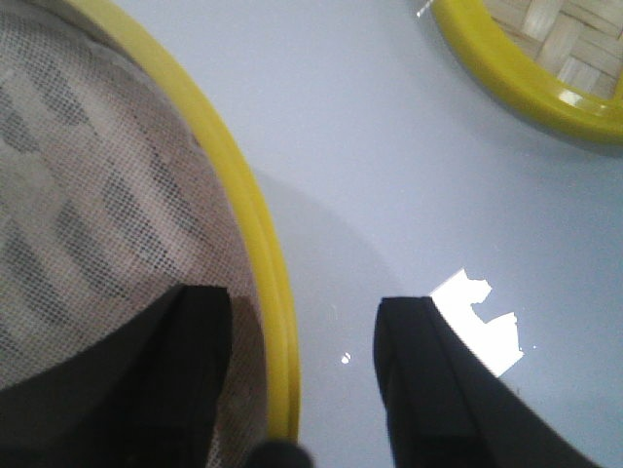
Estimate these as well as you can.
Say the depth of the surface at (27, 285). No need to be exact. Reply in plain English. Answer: Somewhere near 14 centimeters.
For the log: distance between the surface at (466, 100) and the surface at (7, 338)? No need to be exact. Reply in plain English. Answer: Roughly 22 centimeters in a straight line.
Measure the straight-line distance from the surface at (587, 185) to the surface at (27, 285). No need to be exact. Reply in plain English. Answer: About 25 centimeters.
